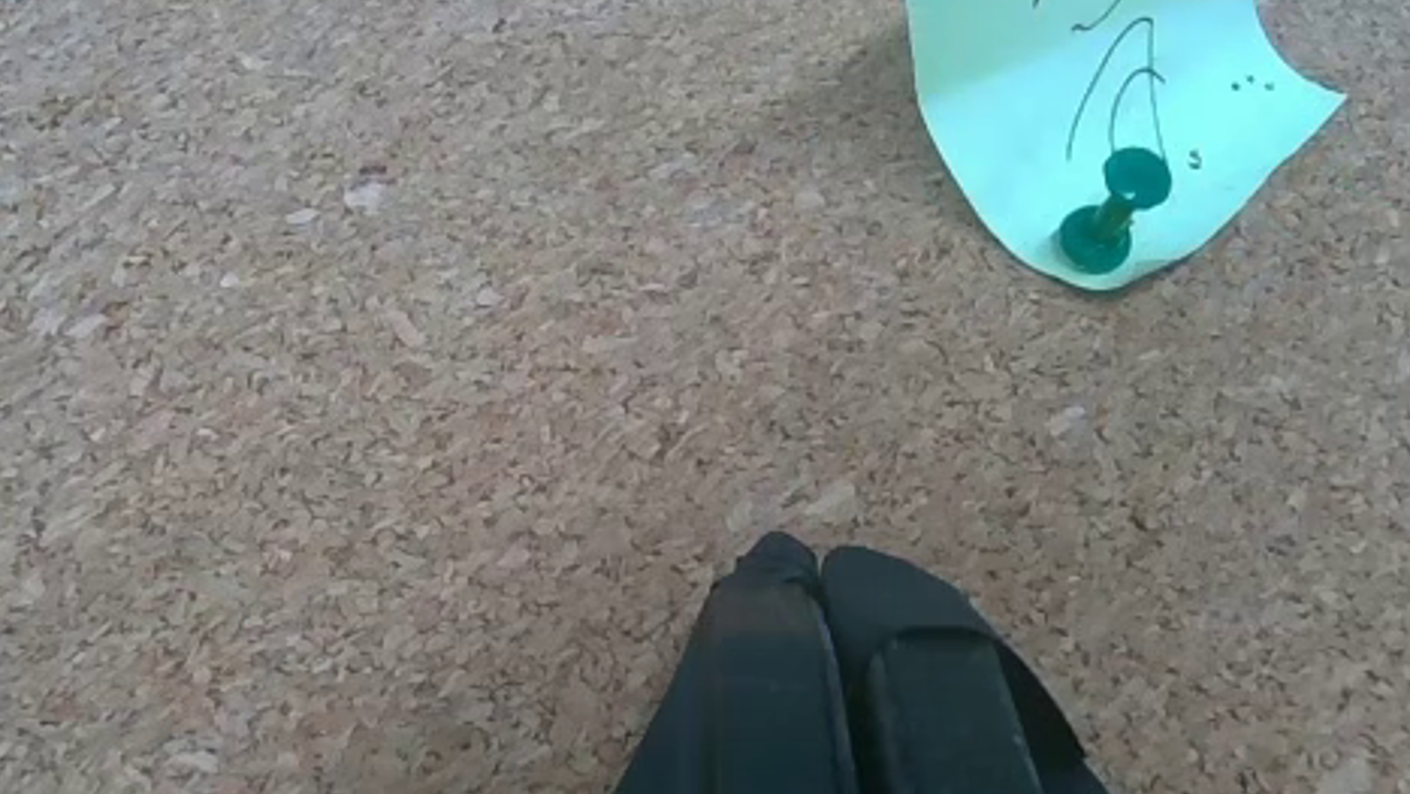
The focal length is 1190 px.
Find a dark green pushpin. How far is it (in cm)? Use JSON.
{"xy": [1094, 236], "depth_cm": 12.3}
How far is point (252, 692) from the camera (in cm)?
9.8
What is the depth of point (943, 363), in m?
0.119
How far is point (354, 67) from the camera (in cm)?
13.8
